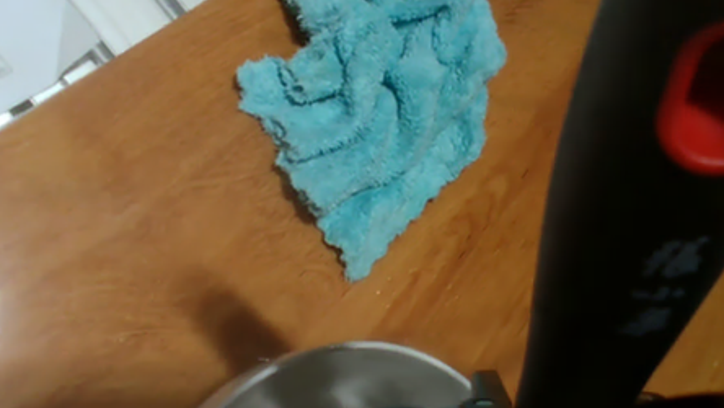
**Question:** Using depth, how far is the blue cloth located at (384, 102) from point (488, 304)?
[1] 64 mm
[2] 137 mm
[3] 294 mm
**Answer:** 2

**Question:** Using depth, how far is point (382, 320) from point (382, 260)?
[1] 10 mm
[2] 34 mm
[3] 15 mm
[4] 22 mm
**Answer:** 2

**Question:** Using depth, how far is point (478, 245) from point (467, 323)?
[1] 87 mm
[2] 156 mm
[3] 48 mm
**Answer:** 3

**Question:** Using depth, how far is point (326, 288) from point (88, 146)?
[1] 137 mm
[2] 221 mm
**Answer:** 1

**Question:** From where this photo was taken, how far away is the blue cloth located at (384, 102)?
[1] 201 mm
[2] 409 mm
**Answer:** 2

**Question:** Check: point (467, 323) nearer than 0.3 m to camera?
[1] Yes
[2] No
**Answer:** 2

